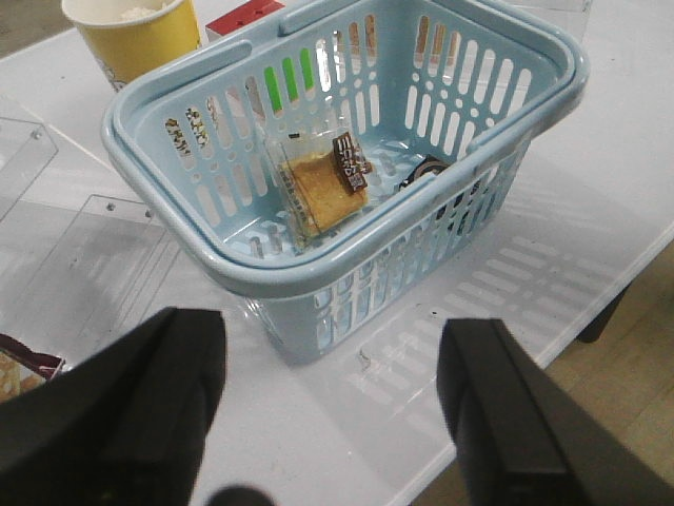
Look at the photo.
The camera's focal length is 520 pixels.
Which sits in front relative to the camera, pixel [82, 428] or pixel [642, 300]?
pixel [82, 428]

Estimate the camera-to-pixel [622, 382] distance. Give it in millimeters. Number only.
1082

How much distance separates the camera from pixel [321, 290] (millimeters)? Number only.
287

